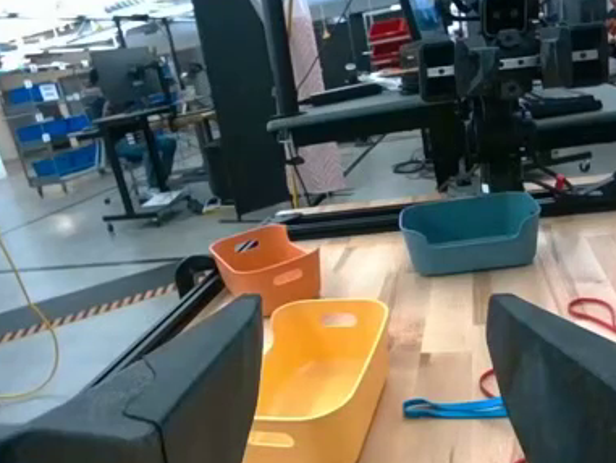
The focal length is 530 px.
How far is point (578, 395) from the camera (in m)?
0.075
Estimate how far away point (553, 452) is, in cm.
8.1
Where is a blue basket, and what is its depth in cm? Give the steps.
Pixel: (448, 250)
Edge pixels: (406, 242), (536, 226)
Size in the image = sqrt((536 - 406)^2 + (242 - 226)^2) = 131 px
True size: about 14.0 cm
Distance = focal length * true size / size in the image = 530 * 14.0 / 131 = 56.6 cm
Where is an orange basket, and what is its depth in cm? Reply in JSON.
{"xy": [251, 250], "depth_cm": 69.6}
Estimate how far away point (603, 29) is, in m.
0.536
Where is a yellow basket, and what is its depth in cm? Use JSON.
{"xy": [327, 358], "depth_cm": 45.8}
